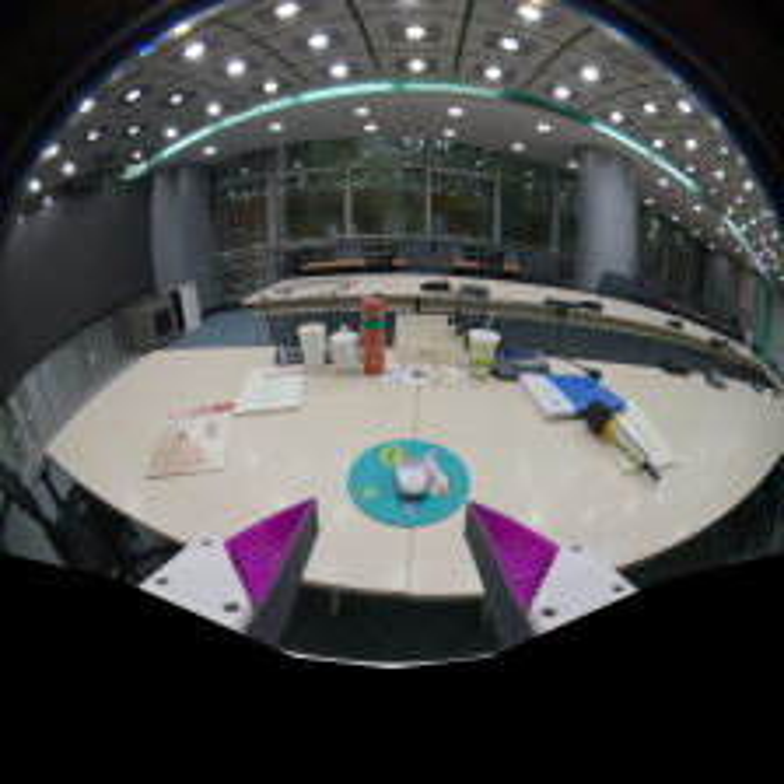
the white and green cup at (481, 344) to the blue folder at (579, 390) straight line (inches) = 12.8
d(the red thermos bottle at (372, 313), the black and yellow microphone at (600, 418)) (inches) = 25.7
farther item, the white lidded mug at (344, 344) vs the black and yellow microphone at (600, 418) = white lidded mug
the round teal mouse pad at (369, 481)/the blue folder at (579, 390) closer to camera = round teal mouse pad
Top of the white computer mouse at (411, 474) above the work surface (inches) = 1.5
